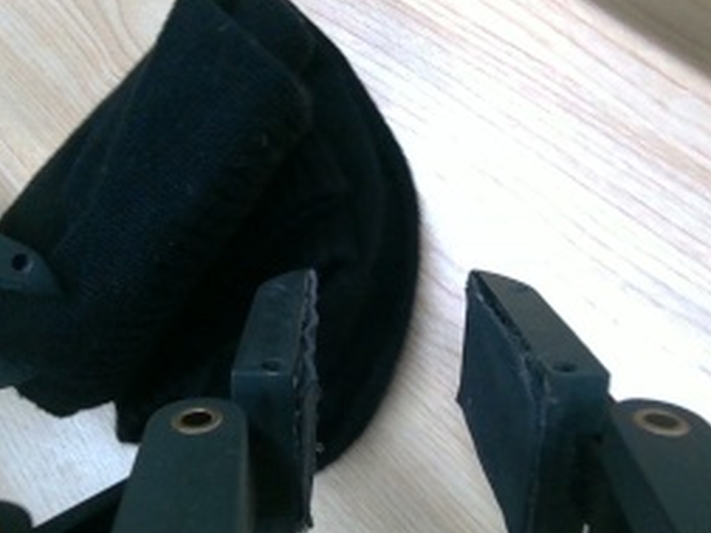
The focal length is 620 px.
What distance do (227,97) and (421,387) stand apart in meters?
0.076

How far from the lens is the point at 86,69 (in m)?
0.183

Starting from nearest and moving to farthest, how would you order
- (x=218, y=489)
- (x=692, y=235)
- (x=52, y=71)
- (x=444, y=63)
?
(x=218, y=489), (x=692, y=235), (x=444, y=63), (x=52, y=71)

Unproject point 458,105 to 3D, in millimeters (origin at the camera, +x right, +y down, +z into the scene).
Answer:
(25, -39, 152)

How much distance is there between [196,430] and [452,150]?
0.106 metres

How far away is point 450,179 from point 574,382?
0.284 ft

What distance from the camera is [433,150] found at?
0.495 feet

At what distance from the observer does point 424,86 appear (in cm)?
15.6

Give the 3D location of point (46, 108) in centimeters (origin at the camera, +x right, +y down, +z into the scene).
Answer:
(-9.3, -4.8, 18.3)

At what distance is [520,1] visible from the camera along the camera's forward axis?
155 millimetres

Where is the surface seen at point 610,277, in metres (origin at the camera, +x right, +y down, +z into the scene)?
(0.055, 0.003, 0.135)

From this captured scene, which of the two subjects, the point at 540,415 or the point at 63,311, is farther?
the point at 63,311

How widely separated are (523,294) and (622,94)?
78 millimetres

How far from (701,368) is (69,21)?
0.197 meters

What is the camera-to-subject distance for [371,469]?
13.7 centimetres

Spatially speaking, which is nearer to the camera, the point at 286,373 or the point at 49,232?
the point at 286,373

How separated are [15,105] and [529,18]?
152 millimetres

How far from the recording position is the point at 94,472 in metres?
0.151

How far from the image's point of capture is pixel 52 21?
0.626 feet

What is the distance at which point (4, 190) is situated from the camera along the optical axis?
0.179m

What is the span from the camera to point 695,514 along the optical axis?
5.4cm

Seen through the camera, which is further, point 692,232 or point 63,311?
point 692,232

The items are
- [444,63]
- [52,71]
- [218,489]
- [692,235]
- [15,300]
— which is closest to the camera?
[218,489]
